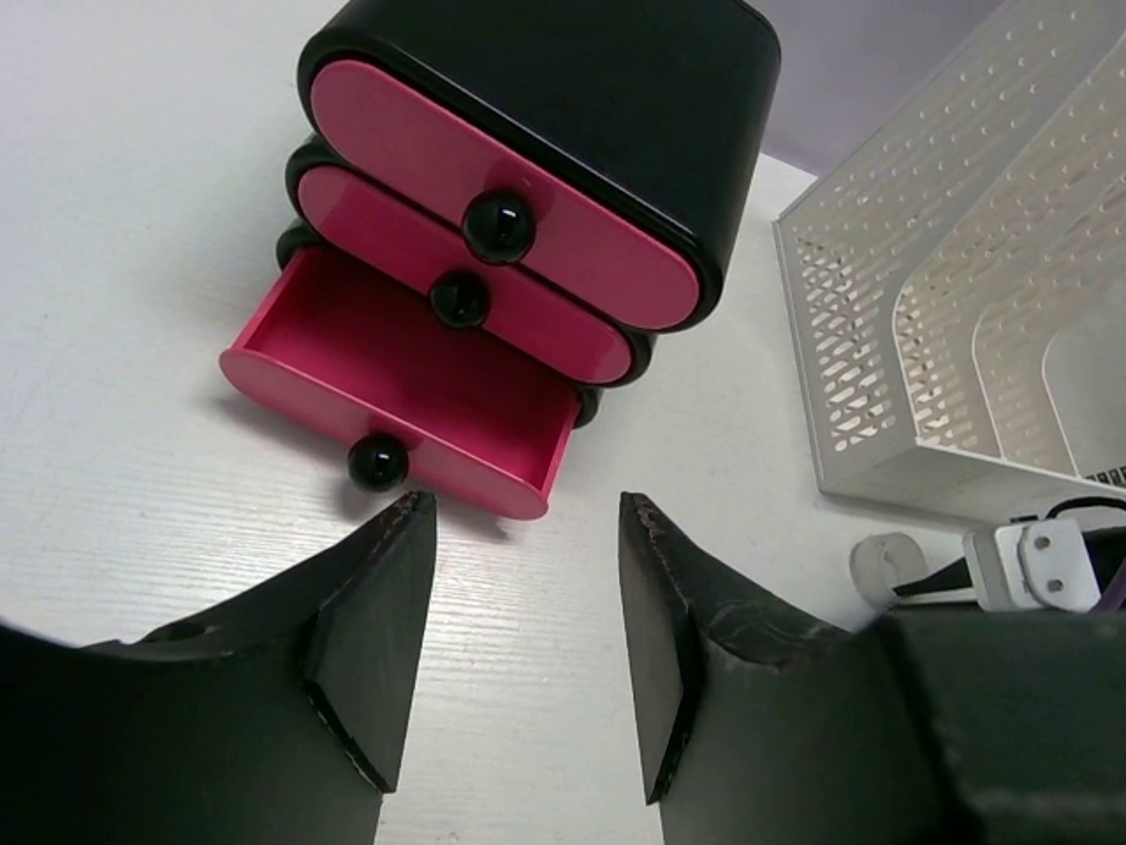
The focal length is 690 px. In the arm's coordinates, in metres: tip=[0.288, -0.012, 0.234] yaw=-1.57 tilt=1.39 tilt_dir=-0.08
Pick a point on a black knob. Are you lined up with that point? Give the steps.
Black knob: at (498, 224)
Where the gripper would land if it went straight down: (343, 663)
Gap right in the image ≈ 0.011 m
Gap up in the image ≈ 0.144 m
Image right, in the arm's axes = (cos(yaw), sin(yaw)) = (cos(-1.57), sin(-1.57)) = (0.001, -1.000)
Image up, in the arm's axes = (-sin(yaw), cos(yaw)) = (1.000, 0.001)
Move = gap right · image right + gap up · image up = 0.011 · (0.001, -1.000) + 0.144 · (1.000, 0.001) = (0.144, -0.011) m
Target = tip + move = (0.288, -0.012) + (0.144, -0.011) = (0.432, -0.023) m
Distance to move = √(0.144² + (-0.011)²) = 0.144 m
Lined up (within 0.02 m)? 0.144 ≥ 0.02, so no
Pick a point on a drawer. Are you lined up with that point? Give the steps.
Drawer: at (358, 215)
Where the gripper would land if it went straight down: (343, 663)
Gap right in the image ≈ -0.038 m (measured parallel to the ground, though from here the point appears right of the landing spot)
Gap up in the image ≈ 0.183 m
Image right, in the arm's axes = (cos(yaw), sin(yaw)) = (cos(-1.57), sin(-1.57)) = (0.001, -1.000)
Image up, in the arm's axes = (-sin(yaw), cos(yaw)) = (1.000, 0.001)
Move = gap right · image right + gap up · image up = -0.038 · (0.001, -1.000) + 0.183 · (1.000, 0.001) = (0.183, 0.038) m
Target = tip + move = (0.288, -0.012) + (0.183, 0.038) = (0.471, 0.026) m
Distance to move = √(0.183² + 0.038²) = 0.187 m
Lined up (within 0.02 m)? 0.187 ≥ 0.02, so no
